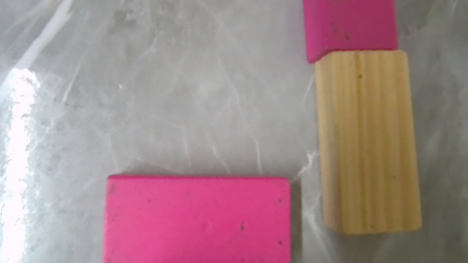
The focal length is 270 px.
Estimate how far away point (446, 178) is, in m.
0.110
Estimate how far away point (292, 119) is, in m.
0.108
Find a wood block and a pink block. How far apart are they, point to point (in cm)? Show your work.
Wood block: at (369, 172), depth ≈ 9.4 cm
Pink block: at (181, 224), depth ≈ 8.6 cm
Difference across the image ≈ 6.6 cm
Depth difference = 9.4 − 8.6 = 0.8 cm
Straight-line distance = √(difference across the image² + depth difference²) = √(6.6² + 0.8²) = 6.6 cm
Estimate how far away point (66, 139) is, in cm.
10.1
